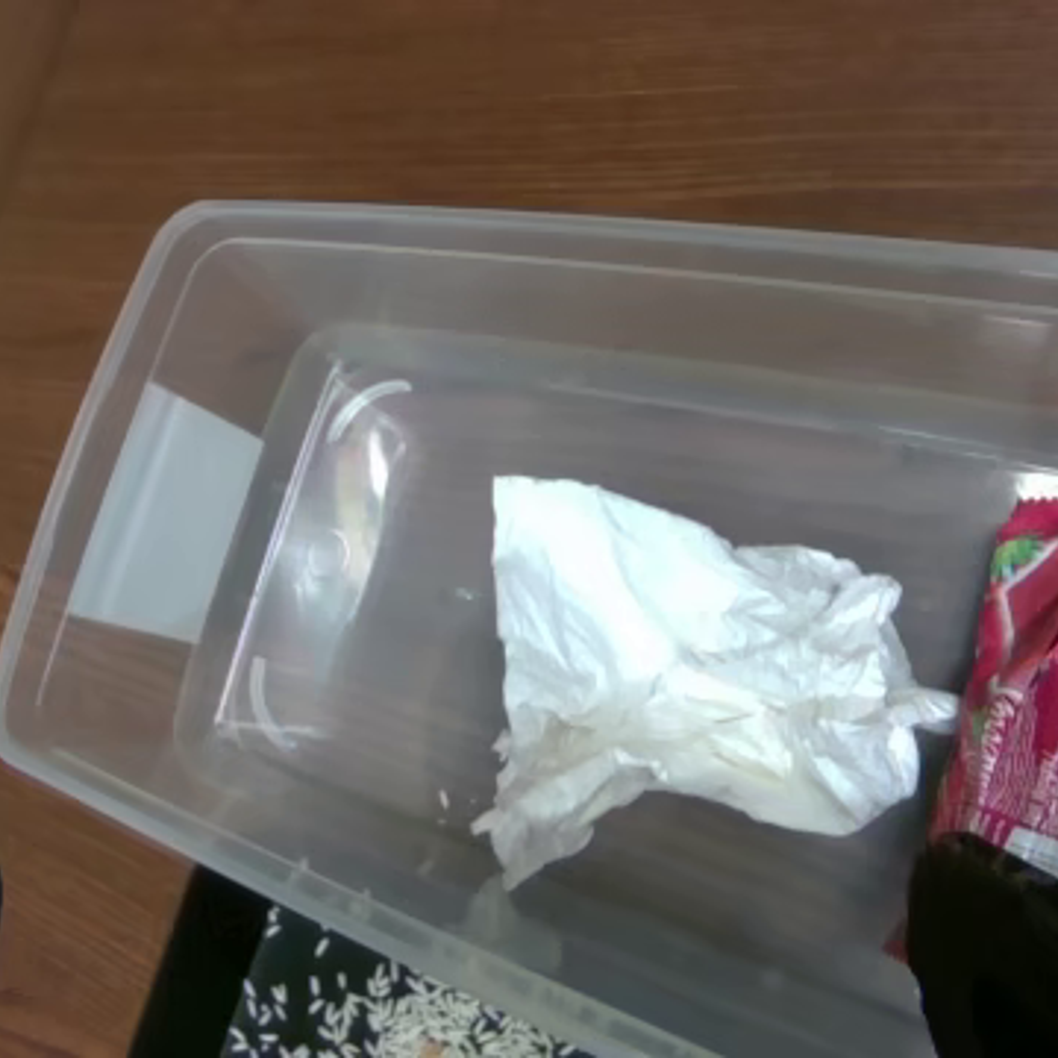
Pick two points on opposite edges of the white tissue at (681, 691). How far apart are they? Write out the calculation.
Real size ≈ 12.2 cm
Edge pixels: (506, 681), (952, 707)
Size in the image = √((952 − 506)² + (707 − 681)²) = 447 px
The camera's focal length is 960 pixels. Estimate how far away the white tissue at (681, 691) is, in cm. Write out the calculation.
Depth = focal length × real size ÷ size in the image = 960 × 12.2 ÷ 447 = 26.2 cm
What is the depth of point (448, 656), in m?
0.34
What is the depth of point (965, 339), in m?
0.23
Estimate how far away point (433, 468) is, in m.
0.36
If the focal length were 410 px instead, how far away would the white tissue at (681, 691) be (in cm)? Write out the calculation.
Depth = focal length × real size ÷ size in the image = 410 × 12.2 ÷ 447 = 11.2 cm
